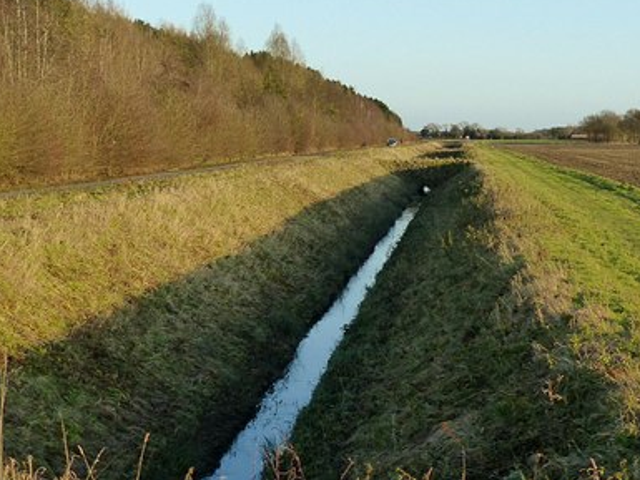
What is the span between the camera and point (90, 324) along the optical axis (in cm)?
1399

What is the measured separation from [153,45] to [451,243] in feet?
133

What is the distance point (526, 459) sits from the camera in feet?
29.7

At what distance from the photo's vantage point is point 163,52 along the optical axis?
60403 mm

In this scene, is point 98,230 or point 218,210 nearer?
point 98,230

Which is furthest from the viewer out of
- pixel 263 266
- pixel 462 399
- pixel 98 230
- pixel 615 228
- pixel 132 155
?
pixel 132 155

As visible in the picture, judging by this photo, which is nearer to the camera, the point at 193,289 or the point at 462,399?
the point at 462,399

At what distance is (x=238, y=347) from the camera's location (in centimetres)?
1670

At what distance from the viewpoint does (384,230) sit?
1561 inches

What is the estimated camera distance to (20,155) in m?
31.1

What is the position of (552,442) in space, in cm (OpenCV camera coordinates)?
(266, 232, 930)

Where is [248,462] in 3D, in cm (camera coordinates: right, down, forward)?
(-111, 345, 1238)

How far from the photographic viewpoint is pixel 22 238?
590 inches

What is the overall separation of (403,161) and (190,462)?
60.1 meters

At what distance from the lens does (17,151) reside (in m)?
30.8

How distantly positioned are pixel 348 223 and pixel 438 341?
20.0 m

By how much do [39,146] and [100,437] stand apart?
23052 millimetres

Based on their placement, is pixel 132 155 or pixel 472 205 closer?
pixel 472 205

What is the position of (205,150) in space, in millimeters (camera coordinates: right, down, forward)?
(-7753, -6062, 53428)

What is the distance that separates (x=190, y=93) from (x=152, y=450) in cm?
4645

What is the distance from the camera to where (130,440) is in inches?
460

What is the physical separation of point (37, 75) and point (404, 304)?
24.3 metres

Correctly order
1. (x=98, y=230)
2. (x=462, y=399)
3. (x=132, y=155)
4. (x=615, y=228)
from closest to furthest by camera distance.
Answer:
(x=462, y=399) → (x=98, y=230) → (x=615, y=228) → (x=132, y=155)
